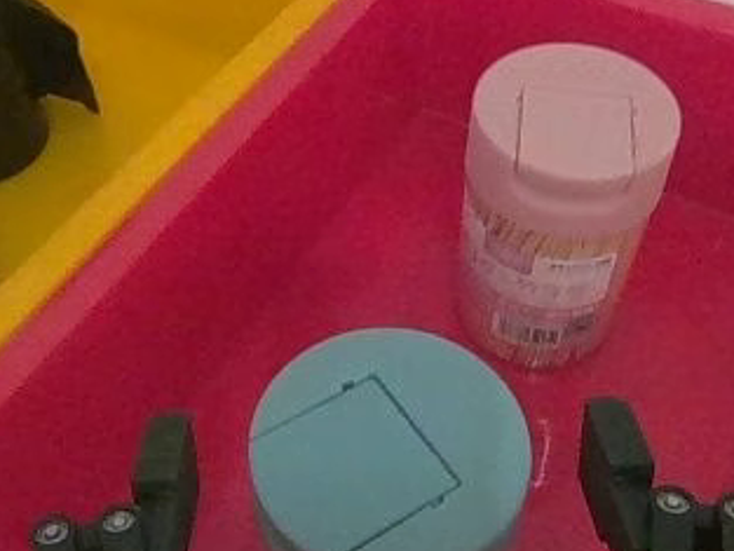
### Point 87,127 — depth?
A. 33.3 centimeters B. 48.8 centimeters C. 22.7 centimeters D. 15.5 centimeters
A

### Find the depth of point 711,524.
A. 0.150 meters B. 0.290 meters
A

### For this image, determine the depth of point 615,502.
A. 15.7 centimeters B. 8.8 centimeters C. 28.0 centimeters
A

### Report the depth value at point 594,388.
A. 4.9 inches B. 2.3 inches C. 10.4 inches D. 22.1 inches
C

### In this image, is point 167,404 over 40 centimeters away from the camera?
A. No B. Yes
A

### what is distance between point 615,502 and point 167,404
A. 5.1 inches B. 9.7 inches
A

